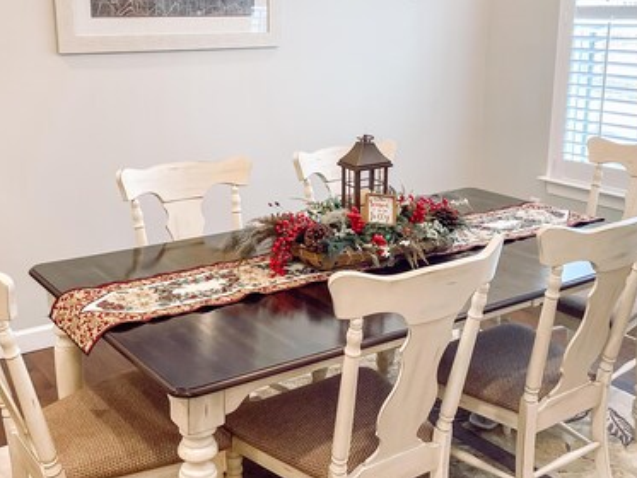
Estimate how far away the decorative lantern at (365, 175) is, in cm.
243.2
